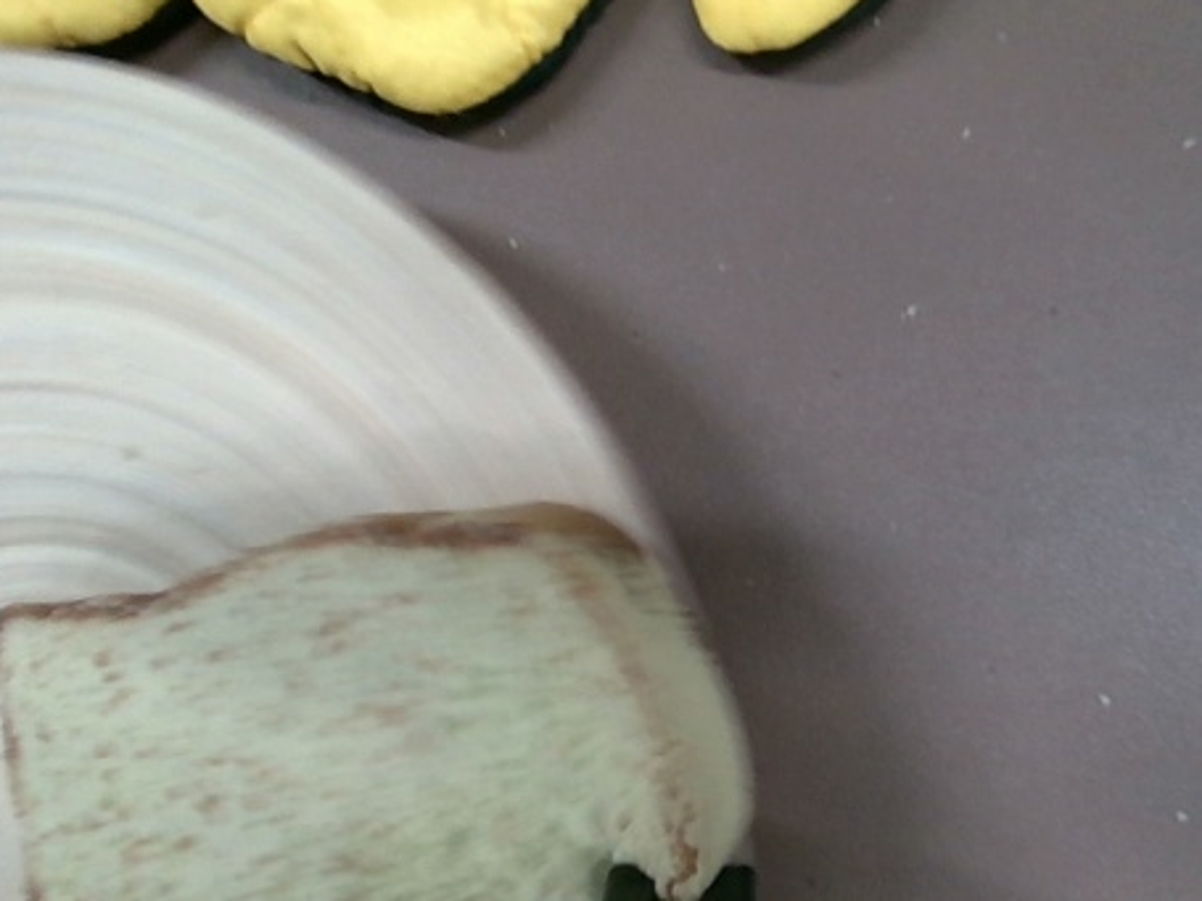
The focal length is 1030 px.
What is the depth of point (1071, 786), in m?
0.191
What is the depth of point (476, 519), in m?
0.160
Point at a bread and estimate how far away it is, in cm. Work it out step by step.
Pixel: (339, 772)
Edges: (29, 885), (730, 706)
Size in pixels = √((730 - 29)² + (885 - 706)²) = 723 px
Real size ≈ 11.5 cm
Depth = focal length × real size / size in pixels = 1030 × 11.5 / 723 = 16.4 cm
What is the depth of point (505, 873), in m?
0.152
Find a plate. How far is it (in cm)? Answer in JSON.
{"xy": [188, 350], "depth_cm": 18.1}
